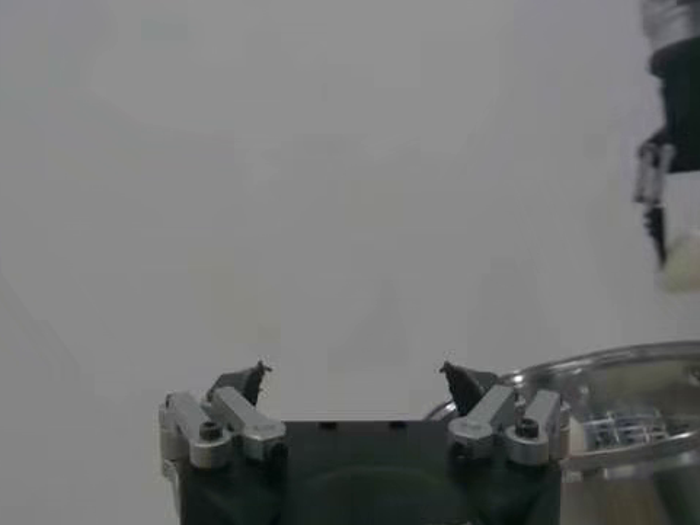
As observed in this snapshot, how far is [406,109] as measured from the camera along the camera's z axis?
0.732 metres

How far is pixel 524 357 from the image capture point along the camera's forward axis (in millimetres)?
737

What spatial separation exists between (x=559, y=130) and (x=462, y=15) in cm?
23.8

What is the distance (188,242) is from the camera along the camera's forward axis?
0.662 metres

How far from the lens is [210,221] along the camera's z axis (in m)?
0.669

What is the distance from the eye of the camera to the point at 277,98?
0.697 metres

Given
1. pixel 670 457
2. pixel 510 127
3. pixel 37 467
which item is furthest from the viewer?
pixel 510 127

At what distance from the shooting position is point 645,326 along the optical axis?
2.542 ft

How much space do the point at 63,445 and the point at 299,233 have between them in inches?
16.97

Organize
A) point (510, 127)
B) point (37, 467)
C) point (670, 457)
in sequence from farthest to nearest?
point (510, 127) > point (37, 467) > point (670, 457)

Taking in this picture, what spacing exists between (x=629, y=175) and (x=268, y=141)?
0.576 m

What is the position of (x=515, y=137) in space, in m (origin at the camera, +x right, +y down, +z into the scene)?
(0.260, -0.196, 0.760)

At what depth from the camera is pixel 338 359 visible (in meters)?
0.689

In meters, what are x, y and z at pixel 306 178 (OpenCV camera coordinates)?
(-0.064, -0.123, 0.698)

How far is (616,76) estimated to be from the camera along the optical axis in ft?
2.579

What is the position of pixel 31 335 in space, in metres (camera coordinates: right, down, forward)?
(-0.430, 0.098, 0.623)

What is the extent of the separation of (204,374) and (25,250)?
0.293 meters

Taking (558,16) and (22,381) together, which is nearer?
(22,381)

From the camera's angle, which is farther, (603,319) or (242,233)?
(603,319)

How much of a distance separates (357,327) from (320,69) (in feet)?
1.270

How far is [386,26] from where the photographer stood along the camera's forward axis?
28.91 inches

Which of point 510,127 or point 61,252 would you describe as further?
point 510,127

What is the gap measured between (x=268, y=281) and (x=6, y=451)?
41.5cm
